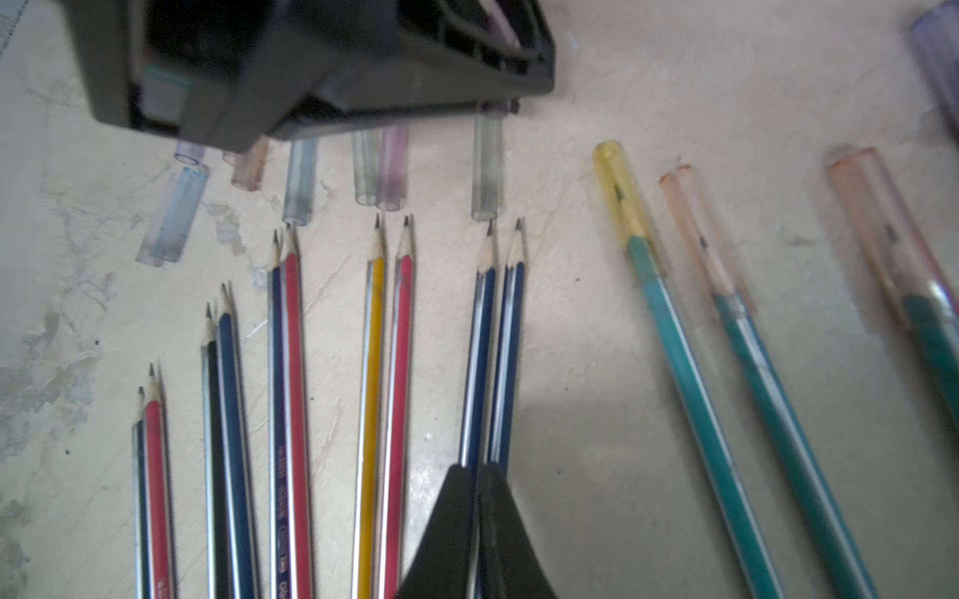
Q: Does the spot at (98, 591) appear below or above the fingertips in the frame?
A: The spot at (98, 591) appears below the fingertips in the frame.
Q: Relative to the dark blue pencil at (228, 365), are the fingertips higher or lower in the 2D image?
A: The fingertips are lower in the 2D image.
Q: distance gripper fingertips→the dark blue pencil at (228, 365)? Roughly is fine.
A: About 5 inches straight-line.
